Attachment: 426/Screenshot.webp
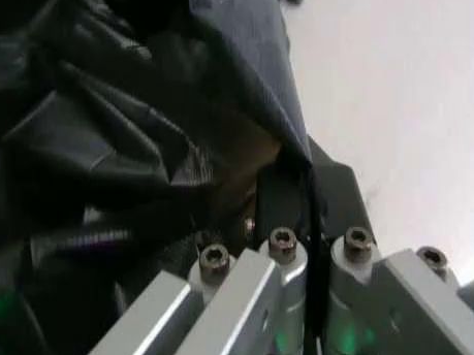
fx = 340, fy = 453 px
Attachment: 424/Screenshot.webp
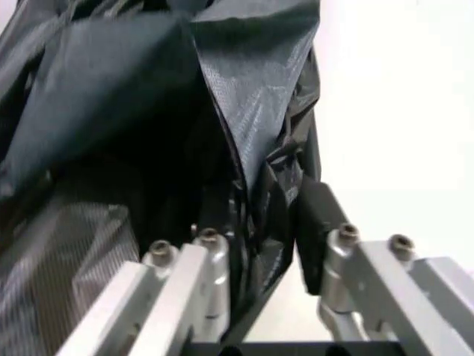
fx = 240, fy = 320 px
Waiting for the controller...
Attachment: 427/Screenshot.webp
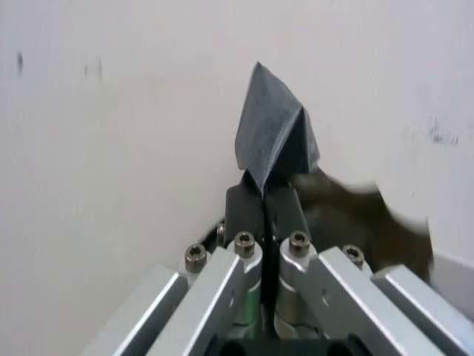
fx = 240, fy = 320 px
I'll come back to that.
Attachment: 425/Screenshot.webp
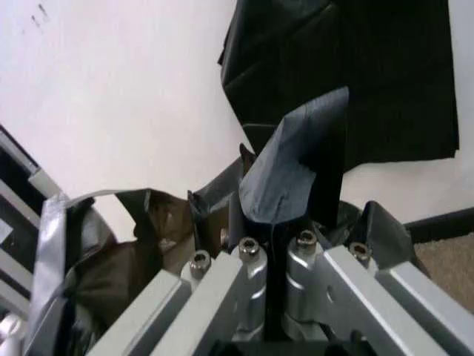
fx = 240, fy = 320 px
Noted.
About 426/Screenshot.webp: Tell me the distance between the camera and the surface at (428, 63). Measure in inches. 25.3 inches
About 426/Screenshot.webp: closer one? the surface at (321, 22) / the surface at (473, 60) the surface at (321, 22)
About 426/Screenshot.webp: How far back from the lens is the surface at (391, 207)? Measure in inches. 32.6 inches
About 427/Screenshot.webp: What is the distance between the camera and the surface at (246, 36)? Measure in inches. 17.9 inches
